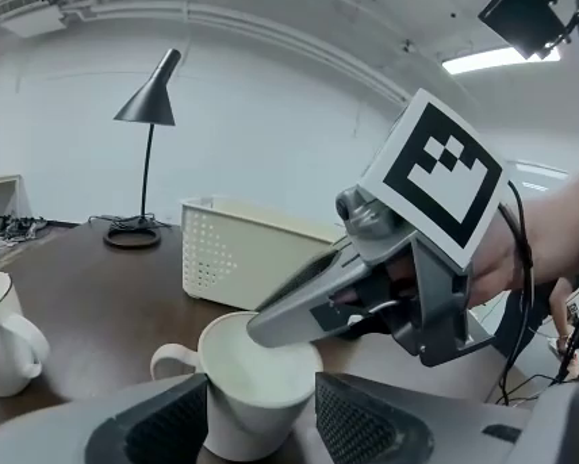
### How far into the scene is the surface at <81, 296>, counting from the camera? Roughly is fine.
about 19 centimetres

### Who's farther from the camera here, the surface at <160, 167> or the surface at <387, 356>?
the surface at <160, 167>

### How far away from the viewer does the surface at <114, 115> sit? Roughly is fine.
about 192 centimetres

